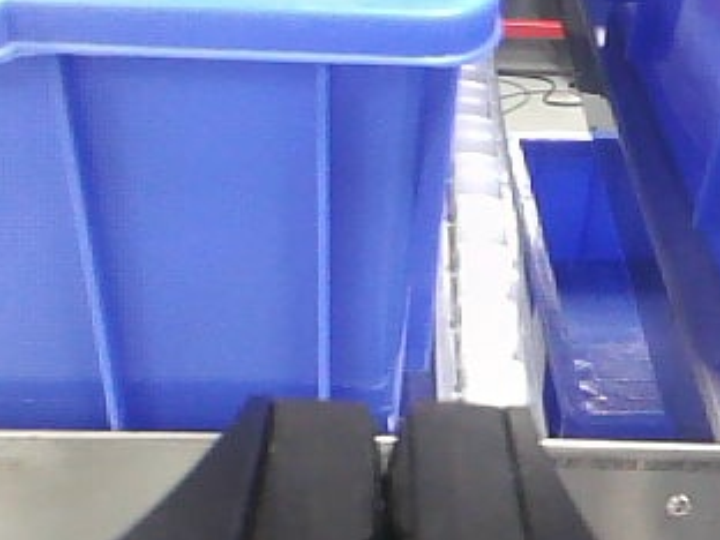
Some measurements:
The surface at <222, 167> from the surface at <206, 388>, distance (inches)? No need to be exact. 3 inches
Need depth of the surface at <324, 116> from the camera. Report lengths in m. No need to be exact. 0.28 metres
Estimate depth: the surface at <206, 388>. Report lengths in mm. 353 millimetres
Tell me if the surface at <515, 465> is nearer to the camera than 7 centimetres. No
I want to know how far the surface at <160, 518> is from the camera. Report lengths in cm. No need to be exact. 9 centimetres
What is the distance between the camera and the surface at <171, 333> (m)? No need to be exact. 0.34 metres
